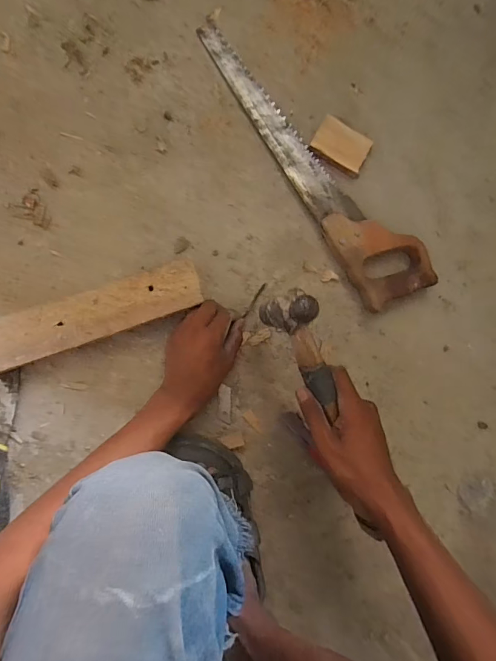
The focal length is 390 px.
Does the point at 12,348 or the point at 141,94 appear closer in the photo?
the point at 12,348

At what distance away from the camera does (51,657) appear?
21.2 cm

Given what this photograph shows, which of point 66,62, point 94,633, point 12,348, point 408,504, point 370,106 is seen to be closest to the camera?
point 94,633

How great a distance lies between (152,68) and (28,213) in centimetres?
24.4

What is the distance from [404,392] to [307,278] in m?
0.22

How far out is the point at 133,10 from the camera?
51.2 centimetres

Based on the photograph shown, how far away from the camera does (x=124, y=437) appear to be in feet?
1.35

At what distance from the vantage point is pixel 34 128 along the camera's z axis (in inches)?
19.39

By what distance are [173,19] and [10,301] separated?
1.370 ft

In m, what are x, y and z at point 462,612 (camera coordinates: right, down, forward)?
(0.185, 0.243, 0.332)

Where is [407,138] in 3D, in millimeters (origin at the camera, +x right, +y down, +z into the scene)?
(222, -266, 561)

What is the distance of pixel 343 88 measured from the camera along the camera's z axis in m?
0.55

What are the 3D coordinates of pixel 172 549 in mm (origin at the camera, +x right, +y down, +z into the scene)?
(-45, 131, 231)

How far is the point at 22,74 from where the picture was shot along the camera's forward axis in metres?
0.49

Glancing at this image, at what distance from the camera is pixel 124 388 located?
507 mm

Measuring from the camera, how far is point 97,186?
503mm

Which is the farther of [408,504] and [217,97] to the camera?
[217,97]

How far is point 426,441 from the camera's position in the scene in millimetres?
577

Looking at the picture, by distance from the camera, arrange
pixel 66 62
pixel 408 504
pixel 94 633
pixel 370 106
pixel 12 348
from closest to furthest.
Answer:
pixel 94 633 < pixel 408 504 < pixel 12 348 < pixel 66 62 < pixel 370 106

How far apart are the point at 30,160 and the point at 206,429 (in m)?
0.40

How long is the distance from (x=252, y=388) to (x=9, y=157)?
1.379 feet

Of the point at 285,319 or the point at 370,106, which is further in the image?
the point at 370,106

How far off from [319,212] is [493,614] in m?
0.47
